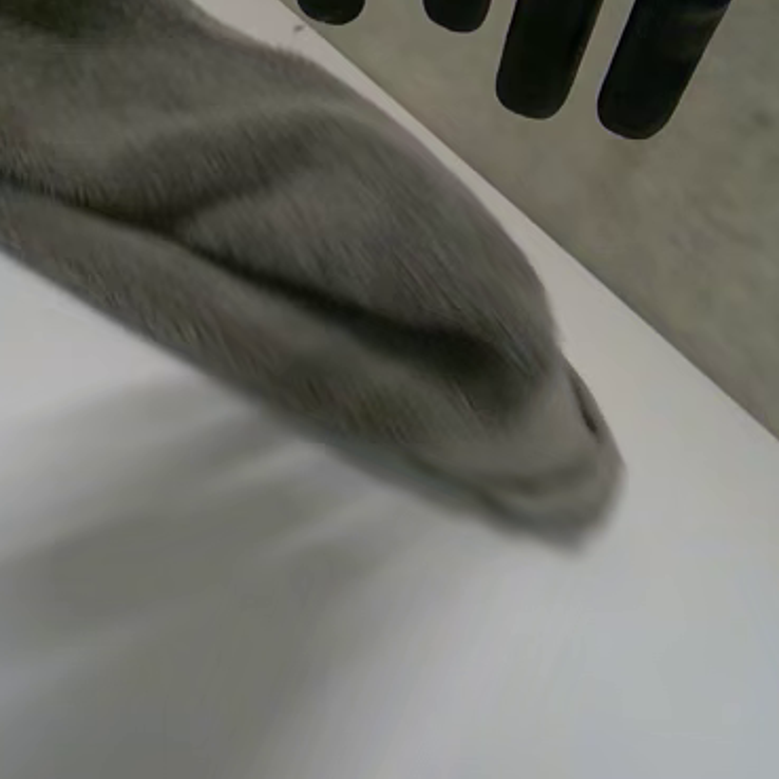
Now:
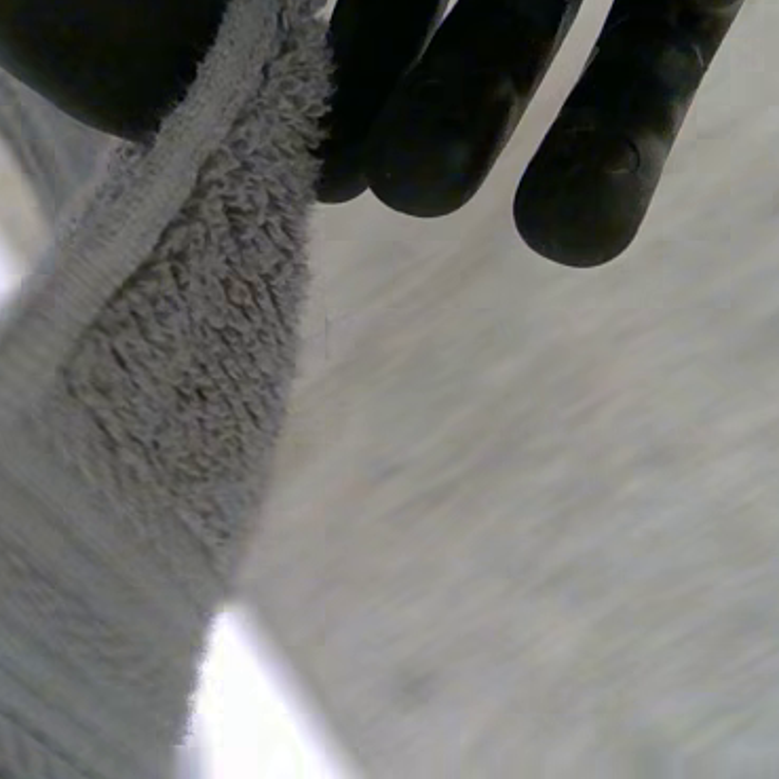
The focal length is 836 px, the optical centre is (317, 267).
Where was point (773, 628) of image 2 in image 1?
out of view
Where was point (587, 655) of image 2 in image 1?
out of view
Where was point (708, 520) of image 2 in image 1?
out of view
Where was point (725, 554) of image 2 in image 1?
out of view
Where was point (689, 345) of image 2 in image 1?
out of view
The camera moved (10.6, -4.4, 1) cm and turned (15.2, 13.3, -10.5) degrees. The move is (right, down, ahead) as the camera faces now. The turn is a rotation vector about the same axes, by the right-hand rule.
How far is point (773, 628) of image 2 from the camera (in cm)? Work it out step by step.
In image 1: out of view, so can't triangulate
Estimated depth ≈ 46.9 cm
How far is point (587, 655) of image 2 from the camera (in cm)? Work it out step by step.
In image 1: out of view, so can't triangulate
Estimated depth ≈ 50.4 cm
